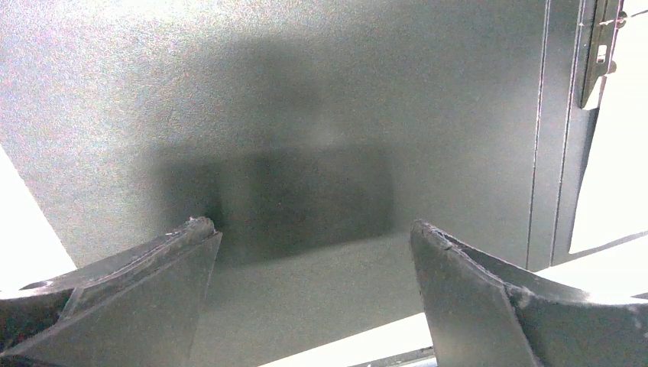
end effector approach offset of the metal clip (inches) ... 3.3
